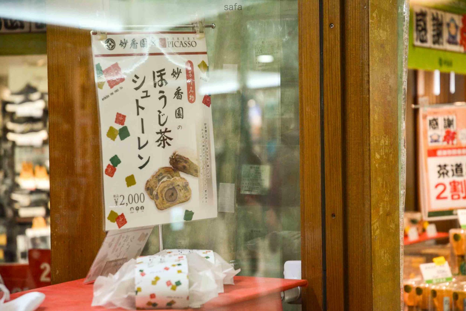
What would the price tag card @ (x=118, y=250) measure tip to tip? Round it. about 0.2 m
What's the depth to the poster hanging rod @ (x=170, y=26)? Round it. about 1.5 m
What's the z-distance of the price tag card @ (x=118, y=250) from the camera? Round it. about 1.4 m
